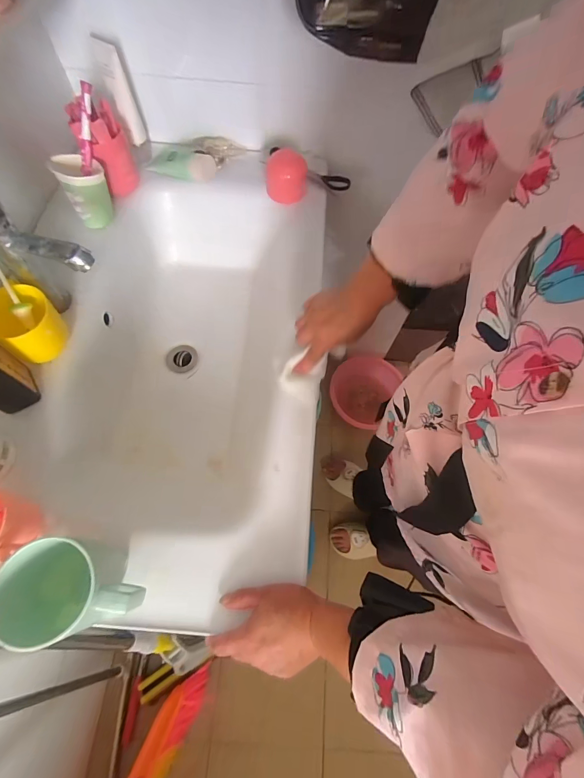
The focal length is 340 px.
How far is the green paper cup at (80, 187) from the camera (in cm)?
56.1
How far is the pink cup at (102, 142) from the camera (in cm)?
56.6
